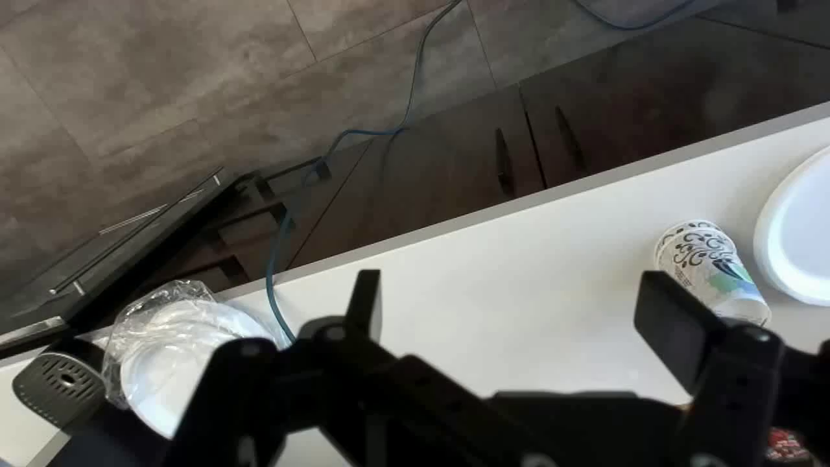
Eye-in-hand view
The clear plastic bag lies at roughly 0.71 m from the camera.
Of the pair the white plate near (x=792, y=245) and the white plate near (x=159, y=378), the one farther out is the white plate near (x=159, y=378).
